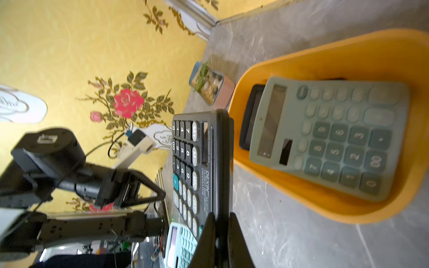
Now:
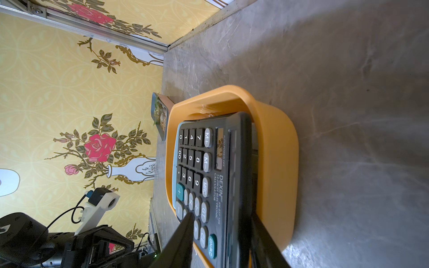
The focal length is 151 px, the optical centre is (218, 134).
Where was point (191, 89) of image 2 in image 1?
[253, 62]
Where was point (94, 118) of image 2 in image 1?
[130, 73]
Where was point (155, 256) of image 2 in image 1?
[162, 221]
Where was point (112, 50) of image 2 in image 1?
[164, 9]
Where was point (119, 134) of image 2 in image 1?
[148, 95]
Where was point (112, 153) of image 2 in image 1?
[137, 112]
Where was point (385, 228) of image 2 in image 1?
out of view
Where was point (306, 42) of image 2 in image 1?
out of view
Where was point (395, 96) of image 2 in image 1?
out of view
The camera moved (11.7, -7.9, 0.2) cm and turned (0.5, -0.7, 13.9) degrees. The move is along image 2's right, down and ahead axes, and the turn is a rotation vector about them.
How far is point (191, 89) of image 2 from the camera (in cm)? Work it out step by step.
In image 1: (253, 62)
Lens distortion: small
Corrected for the turn = (253, 62) rotated by (-0.5, 0.7, -13.9) degrees = (237, 57)
Disparity in x = 237 - 191 = 46 px
Pixels from centre = 237 - 218 = 19 px
Depth = (focal length * move right - pixels from centre * move ahead) / disparity = (151 * 11.7 - 19 * 0.2) / 46 = (1766.7 - 3.8) / 46 = 1762.9 / 46 = 38.3 cm
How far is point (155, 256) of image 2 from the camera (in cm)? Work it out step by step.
In image 1: (162, 221)
Lens distortion: small, but non-square pixels can throw off triangulation
Depth by eye ≈ 60.4 cm
